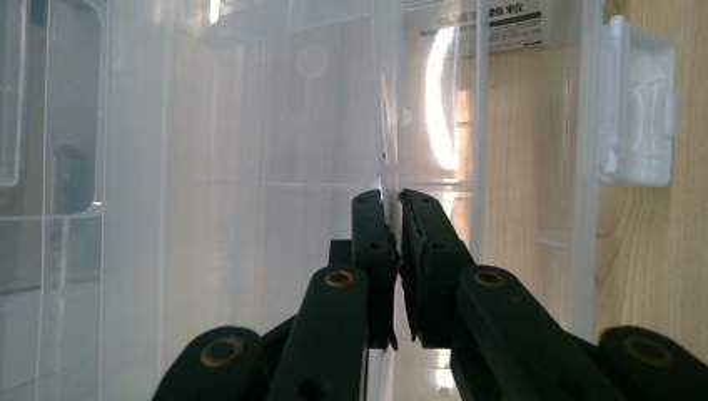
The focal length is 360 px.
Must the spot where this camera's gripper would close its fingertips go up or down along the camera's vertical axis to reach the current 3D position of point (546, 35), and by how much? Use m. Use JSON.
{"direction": "up", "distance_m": 0.109}

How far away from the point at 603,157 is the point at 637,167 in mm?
37

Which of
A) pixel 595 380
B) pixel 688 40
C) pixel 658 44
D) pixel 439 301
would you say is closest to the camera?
pixel 595 380

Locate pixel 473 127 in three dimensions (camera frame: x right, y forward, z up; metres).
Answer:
(0.085, 0.261, 0.052)

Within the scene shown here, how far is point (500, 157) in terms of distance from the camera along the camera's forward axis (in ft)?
0.827

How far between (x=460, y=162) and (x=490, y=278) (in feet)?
0.666

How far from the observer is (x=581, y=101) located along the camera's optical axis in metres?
0.149

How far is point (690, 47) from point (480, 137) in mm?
122

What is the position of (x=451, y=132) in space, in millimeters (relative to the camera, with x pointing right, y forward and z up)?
(71, 267, 49)

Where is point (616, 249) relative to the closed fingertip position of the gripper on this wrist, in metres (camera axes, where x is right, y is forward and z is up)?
(0.151, 0.106, -0.023)

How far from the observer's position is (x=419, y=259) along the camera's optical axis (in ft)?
0.267

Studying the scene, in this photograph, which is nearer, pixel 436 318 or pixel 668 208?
pixel 436 318

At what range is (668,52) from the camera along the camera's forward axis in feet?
0.525

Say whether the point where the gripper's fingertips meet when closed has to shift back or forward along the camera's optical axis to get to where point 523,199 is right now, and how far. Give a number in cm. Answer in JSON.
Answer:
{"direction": "forward", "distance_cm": 13.1}

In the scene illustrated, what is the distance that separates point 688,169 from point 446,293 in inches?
8.44

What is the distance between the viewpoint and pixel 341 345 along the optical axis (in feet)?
0.184

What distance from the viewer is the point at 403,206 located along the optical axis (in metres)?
0.112

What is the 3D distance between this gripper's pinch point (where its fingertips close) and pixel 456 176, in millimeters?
167

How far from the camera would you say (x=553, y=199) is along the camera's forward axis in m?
0.236

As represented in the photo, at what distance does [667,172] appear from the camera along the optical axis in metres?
0.168

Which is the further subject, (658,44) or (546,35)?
(546,35)

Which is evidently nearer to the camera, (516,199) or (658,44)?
(658,44)

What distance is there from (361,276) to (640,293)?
0.732ft

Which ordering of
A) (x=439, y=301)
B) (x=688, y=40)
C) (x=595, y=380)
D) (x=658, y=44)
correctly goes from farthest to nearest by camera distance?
(x=688, y=40)
(x=658, y=44)
(x=439, y=301)
(x=595, y=380)

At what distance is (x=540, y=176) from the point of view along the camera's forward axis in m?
0.240

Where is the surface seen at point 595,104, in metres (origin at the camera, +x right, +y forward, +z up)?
(0.097, 0.144, 0.038)
